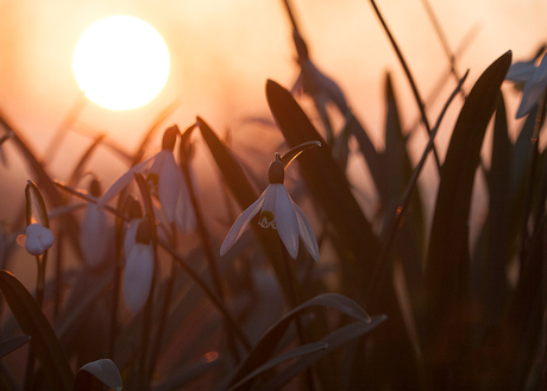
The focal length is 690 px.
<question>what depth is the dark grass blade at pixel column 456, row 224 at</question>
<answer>198 millimetres.</answer>
